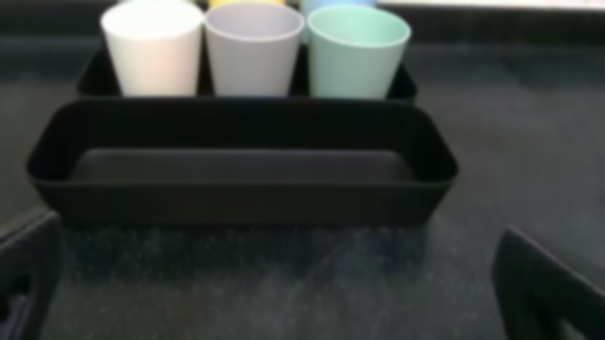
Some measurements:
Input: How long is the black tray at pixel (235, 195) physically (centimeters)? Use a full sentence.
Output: The span of the black tray at pixel (235, 195) along its longest direction is 27.6 centimeters.
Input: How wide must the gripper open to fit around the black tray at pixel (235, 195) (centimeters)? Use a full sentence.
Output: The width of the black tray at pixel (235, 195) is 9.0 centimeters.
